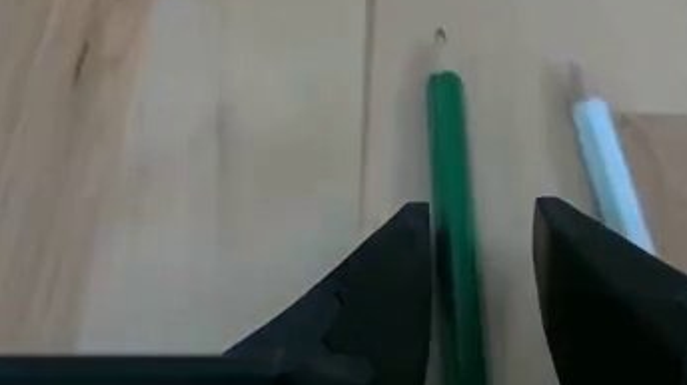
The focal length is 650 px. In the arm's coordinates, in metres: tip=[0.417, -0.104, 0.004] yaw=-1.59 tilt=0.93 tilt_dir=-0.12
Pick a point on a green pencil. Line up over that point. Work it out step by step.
Green pencil: at (452, 178)
Spot straight below the gripper: (475, 236)
Gap right in the image ≈ -0.004 m
Gap up in the image ≈ 0.011 m
Image right, in the arm's axes = (cos(yaw), sin(yaw)) = (cos(-1.59), sin(-1.59)) = (-0.019, -1.000)
Image up, in the arm's axes = (-sin(yaw), cos(yaw)) = (1.000, -0.019)
Move = gap right · image right + gap up · image up = -0.004 · (-0.019, -1.000) + 0.011 · (1.000, -0.019) = (0.011, 0.004) m
New position = tip + move = (0.417, -0.104) + (0.011, 0.004) = (0.428, -0.100) m
Length of the move = √(0.011² + 0.004²) = 0.012 m
Lined up already (within 0.02 m)? 0.012 < 0.02, so yes
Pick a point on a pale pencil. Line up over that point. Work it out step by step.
Pale pencil: at (604, 168)
Spot straight below the gripper: (475, 236)
Gap right in the image ≈ 0.026 m
Gap up in the image ≈ 0.014 m
Image right, in the arm's axes = (cos(yaw), sin(yaw)) = (cos(-1.59), sin(-1.59)) = (-0.019, -1.000)
Image up, in the arm's axes = (-sin(yaw), cos(yaw)) = (1.000, -0.019)
Move = gap right · image right + gap up · image up = 0.026 · (-0.019, -1.000) + 0.014 · (1.000, -0.019) = (0.014, -0.026) m
New position = tip + move = (0.417, -0.104) + (0.014, -0.026) = (0.431, -0.130) m
Length of the move = √(0.014² + (-0.026)²) = 0.030 m
Lined up already (within 0.02 m)? 0.030 ≥ 0.02, so no
